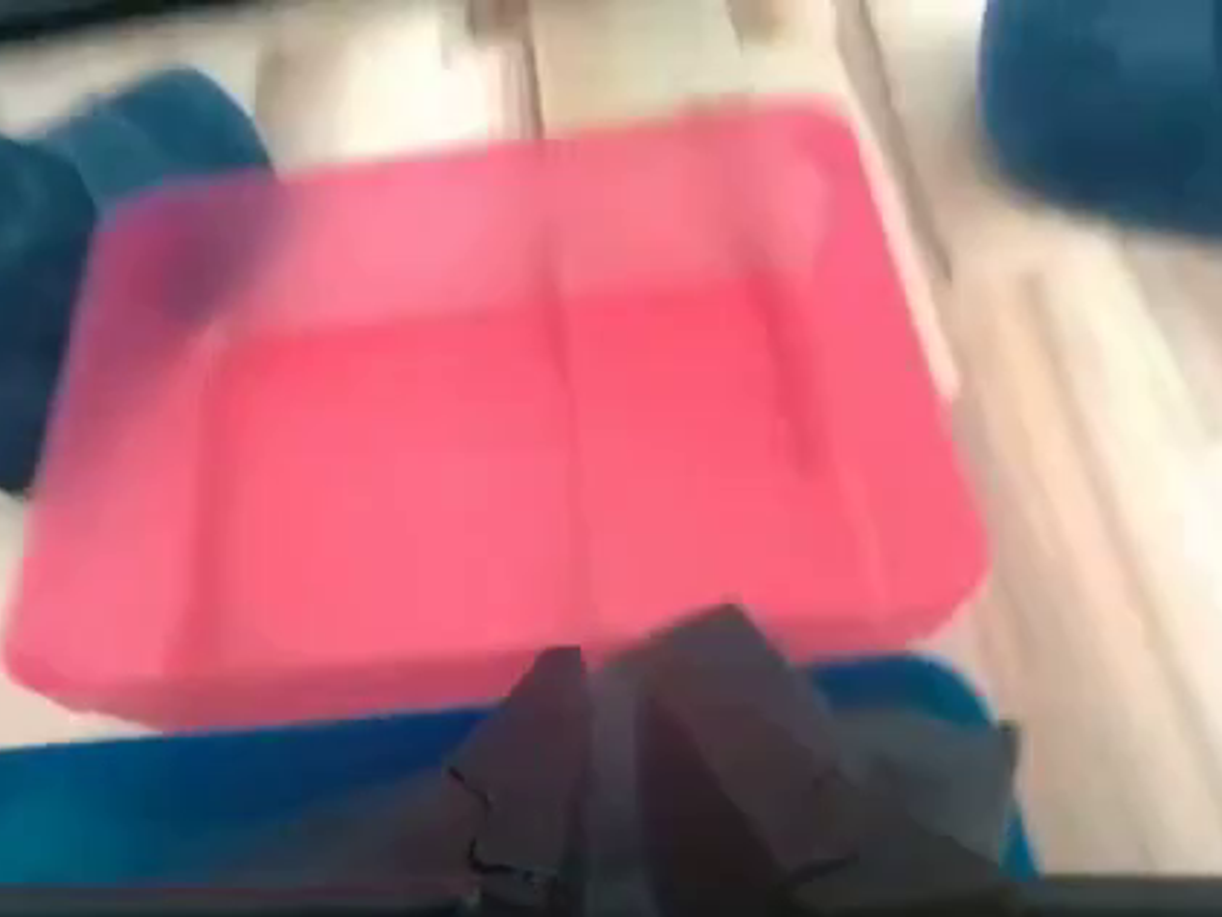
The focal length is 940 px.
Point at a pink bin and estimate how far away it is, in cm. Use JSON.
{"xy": [497, 404], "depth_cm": 34.3}
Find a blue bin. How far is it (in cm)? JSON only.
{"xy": [111, 811], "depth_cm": 24.2}
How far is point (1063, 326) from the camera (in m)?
0.332
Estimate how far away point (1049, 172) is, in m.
0.354
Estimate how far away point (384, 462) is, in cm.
33.8
